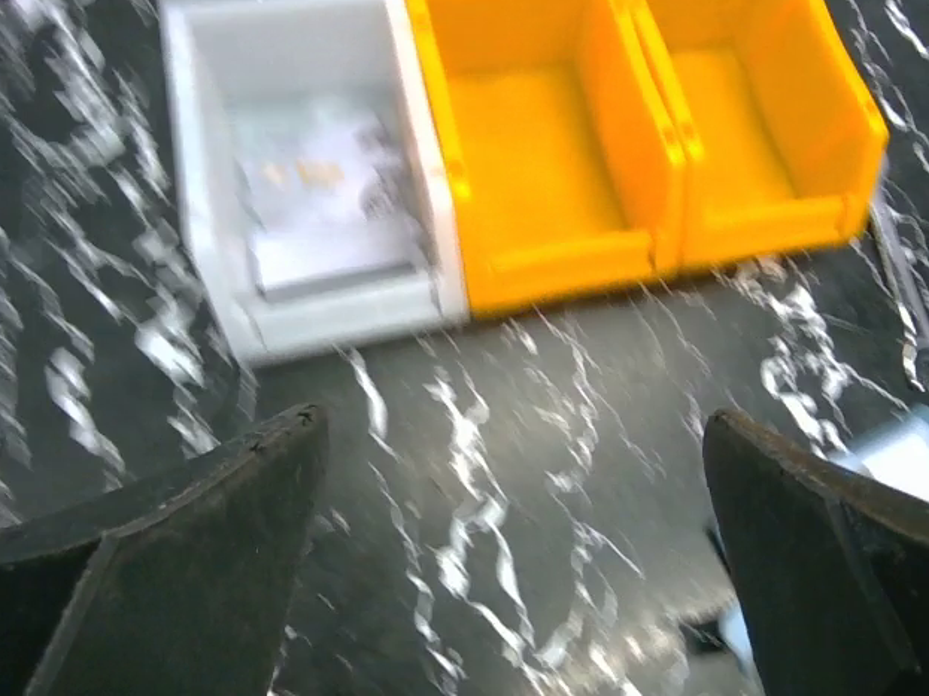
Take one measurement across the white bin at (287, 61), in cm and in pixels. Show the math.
Physical size ≈ 12.6 cm
Edges: (177, 182), (436, 139)
Size in pixels = √((436 − 177)² + (182 − 139)²) = 263 px
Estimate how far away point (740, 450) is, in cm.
12.6
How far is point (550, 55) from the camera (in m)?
0.43
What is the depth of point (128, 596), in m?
0.08
